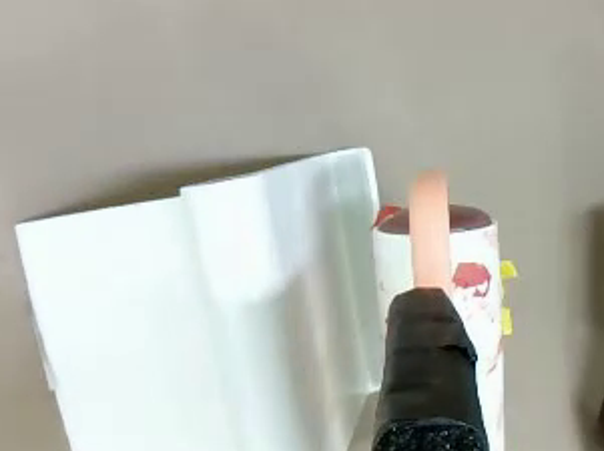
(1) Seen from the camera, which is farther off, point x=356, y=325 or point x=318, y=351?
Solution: point x=356, y=325
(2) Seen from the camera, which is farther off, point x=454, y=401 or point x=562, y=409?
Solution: point x=562, y=409
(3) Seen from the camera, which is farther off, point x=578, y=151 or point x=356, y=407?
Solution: point x=578, y=151
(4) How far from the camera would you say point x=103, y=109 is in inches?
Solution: 10.7 inches
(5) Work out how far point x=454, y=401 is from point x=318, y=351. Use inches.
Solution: 3.9 inches
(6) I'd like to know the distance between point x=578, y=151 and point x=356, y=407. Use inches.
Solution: 7.7 inches
